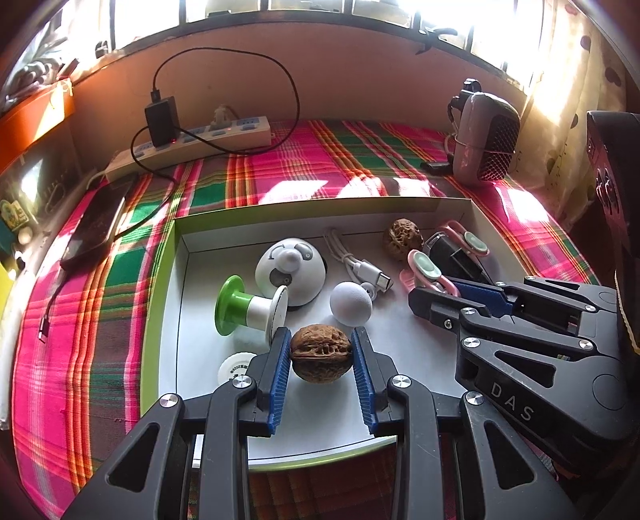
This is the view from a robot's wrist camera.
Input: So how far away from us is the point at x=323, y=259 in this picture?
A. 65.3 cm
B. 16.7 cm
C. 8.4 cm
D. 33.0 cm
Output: B. 16.7 cm
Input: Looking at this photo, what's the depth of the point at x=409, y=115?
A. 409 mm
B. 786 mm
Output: A. 409 mm
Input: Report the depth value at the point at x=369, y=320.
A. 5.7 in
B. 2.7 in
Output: A. 5.7 in
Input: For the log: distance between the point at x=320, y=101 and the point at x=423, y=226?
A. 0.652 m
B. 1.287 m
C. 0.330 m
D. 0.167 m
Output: C. 0.330 m
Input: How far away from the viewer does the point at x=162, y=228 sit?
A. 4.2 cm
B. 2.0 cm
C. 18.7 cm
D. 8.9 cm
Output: C. 18.7 cm
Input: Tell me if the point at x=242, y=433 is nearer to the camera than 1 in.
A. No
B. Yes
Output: A. No
